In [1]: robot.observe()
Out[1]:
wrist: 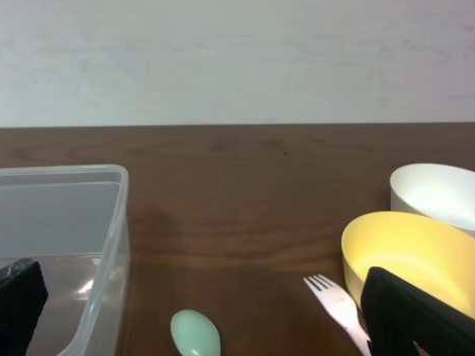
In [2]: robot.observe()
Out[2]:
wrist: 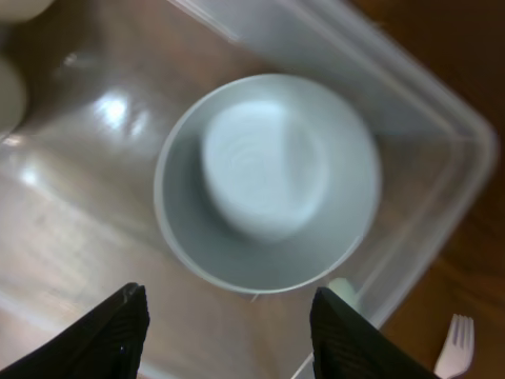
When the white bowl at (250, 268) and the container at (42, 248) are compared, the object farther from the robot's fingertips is the container.
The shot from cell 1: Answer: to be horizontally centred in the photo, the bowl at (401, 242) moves left.
